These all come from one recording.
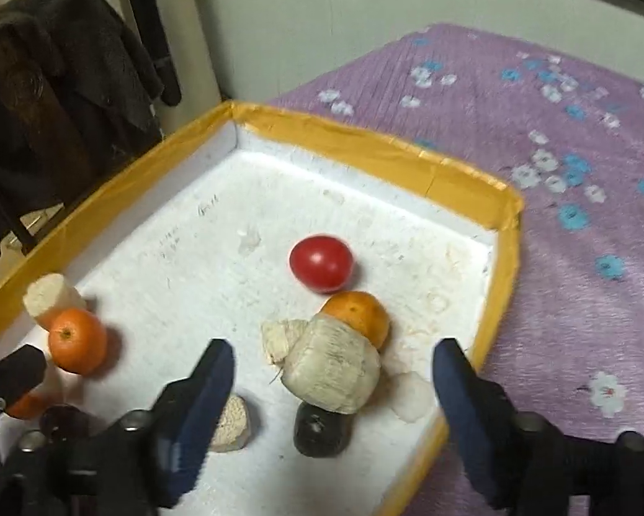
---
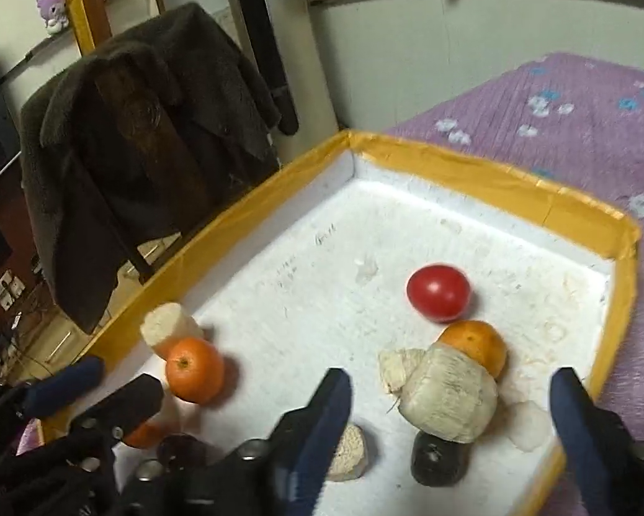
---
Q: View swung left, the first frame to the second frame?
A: Yes.
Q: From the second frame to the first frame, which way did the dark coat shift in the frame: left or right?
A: Left.
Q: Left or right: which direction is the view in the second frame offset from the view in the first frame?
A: Left.
